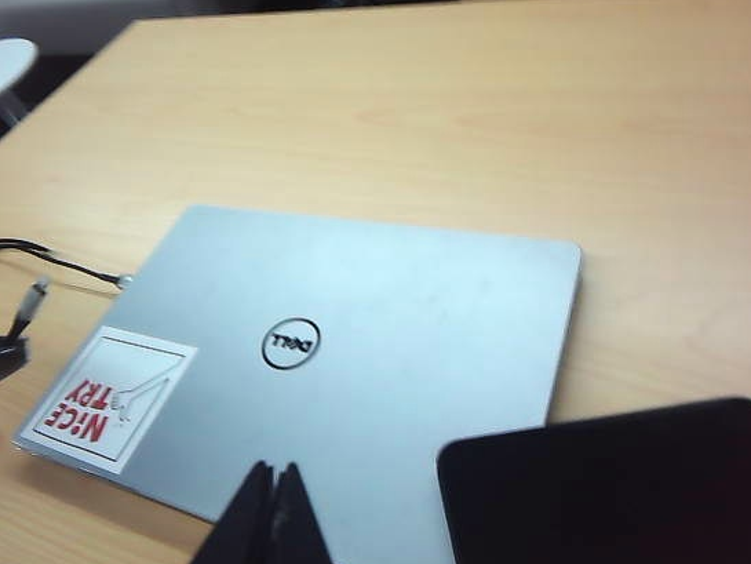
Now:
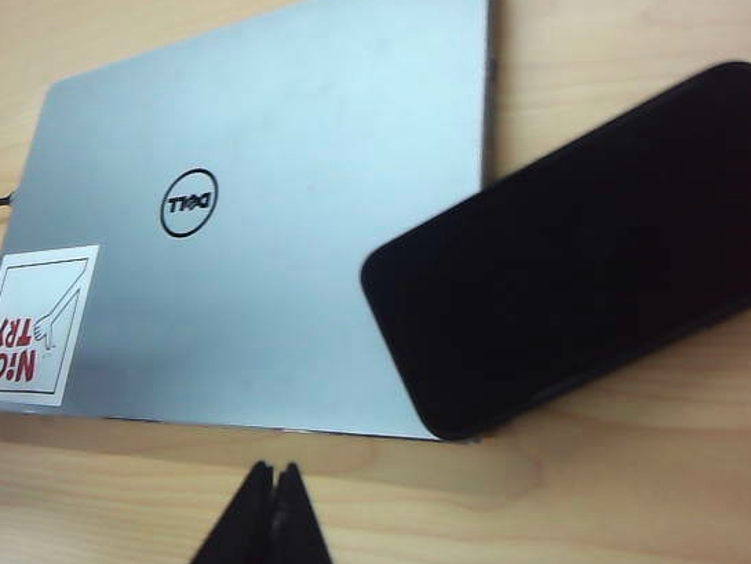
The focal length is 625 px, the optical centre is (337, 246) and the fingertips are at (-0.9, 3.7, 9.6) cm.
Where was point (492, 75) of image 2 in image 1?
[565, 340]
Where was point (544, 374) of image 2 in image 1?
out of view
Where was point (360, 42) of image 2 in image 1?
[469, 276]
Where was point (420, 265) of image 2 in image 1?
[493, 466]
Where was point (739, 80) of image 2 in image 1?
[749, 414]
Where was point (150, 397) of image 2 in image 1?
[210, 495]
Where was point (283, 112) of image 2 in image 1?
[391, 303]
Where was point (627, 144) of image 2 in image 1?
[664, 431]
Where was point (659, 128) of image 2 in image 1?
[688, 428]
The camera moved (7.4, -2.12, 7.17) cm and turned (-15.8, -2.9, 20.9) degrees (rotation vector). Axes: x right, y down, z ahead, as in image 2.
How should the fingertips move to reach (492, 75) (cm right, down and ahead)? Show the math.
Same point in image 1: (565, 340)
Lens distortion: small
Corrected for the turn = (565, 340) rotated by (15.8, 2.9, -20.9) degrees = (592, 73)
Disparity in x = 592 − 492 = 100 px
Pixels from centre = 592 − 337 = 255 px
Depth = (focal length × move right − pixels from centre × move ahead) ÷ disparity = (625 × 7.4 − 255 × 7.17) ÷ 100 = (4625 − 1828.35) ÷ 100 = 2796.65 ÷ 100 = 28.0 cm
Right of the camera = (x − centre x) × depth ÷ focal length = (492 − 337) × 28.0 ÷ 625 = 6.9 cm
Down from the camera = (y − centre y) × depth ÷ focal length = (75 − 246) × 28.0 ÷ 625 = -7.7 cm
From the fingertips = (right, down, depth) − fingertips = (6.9, -7.7, 28.0) − (-0.9, 3.7, 9.6) = (7.8, -11.4, 18.4) cm
Would closing now pinch that exact spot? no
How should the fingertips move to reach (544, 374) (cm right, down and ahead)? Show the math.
Same point in image 1: out of view, so can't triangulate
Estimated depth ≈ 21.2 cm
Right of the camera = (x − centre x) × depth ÷ focal length = (544 − 337) × 21.2 ÷ 625 = 7.0 cm
Down from the camera = (y − centre y) × depth ÷ focal length = (374 − 246) × 21.2 ÷ 625 = 4.3 cm
From the fingertips = (right, down, depth) − fingertips = (7.0, 4.3, 21.2) − (-0.9, 3.7, 9.6) = (7.9, 0.6, 11.6) cm
Would closing now pinch that exact spot? no
